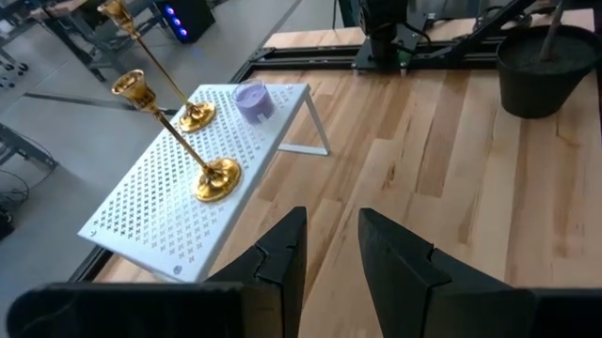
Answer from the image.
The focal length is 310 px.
the gold stem at pixel (157, 114) sideways correction = 157 mm left
the tall candle stick holder at pixel (199, 115) lateral side vs the fingertips = Left
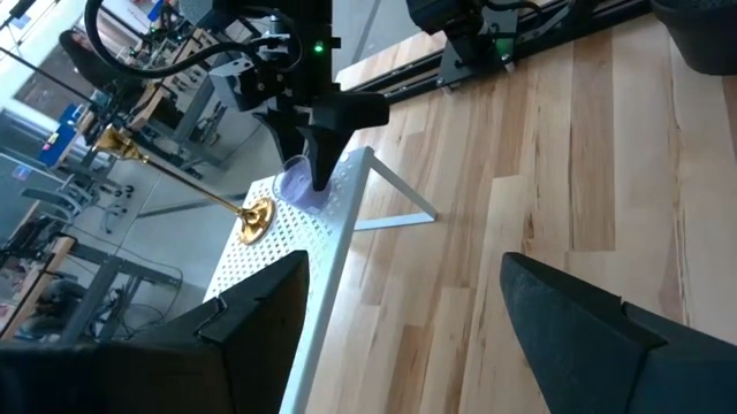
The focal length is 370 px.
the pale lilac candle sideways correction = 95 mm left
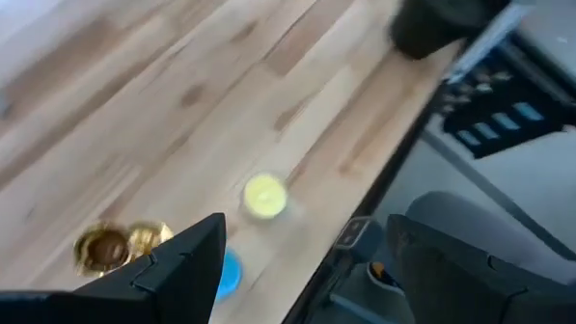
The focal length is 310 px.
the yellow jar candle at pixel (264, 197) sideways correction = 23 mm left
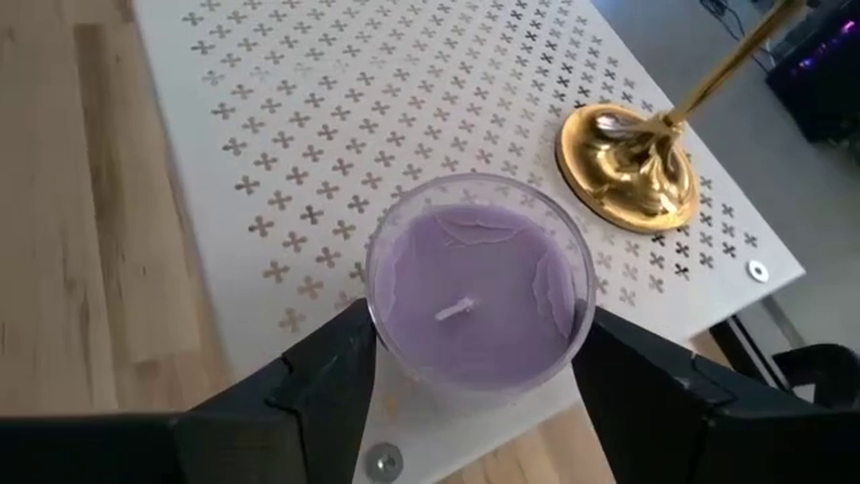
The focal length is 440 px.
the tall brass candle stick holder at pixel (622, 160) sideways correction = 64 mm right
